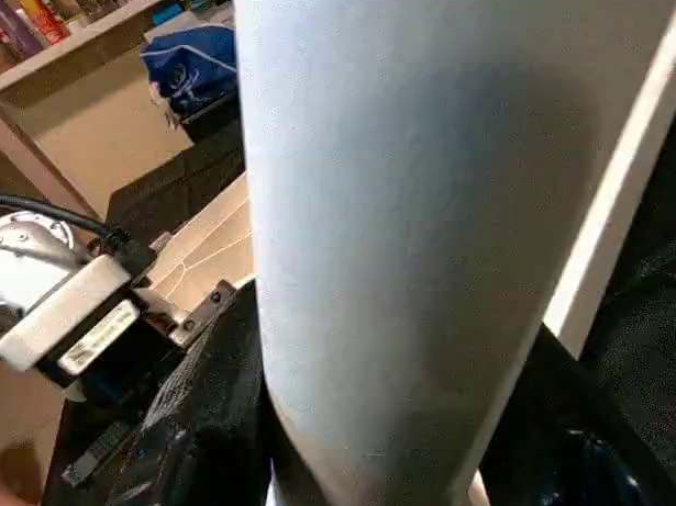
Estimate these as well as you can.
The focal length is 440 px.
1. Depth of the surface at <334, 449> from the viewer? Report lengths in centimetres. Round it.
Around 6 centimetres
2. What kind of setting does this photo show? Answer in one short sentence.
It is a cluttered indoor space with equipment and items on a shelf.
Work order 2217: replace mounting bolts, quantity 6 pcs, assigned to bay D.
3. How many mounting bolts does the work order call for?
6 pcs
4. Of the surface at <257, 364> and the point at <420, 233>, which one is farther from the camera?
The surface at <257, 364>
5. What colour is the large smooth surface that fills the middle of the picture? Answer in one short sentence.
It is a pale grey or off-white colour.
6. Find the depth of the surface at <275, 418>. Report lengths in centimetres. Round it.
Around 7 centimetres
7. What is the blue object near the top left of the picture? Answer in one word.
Bag
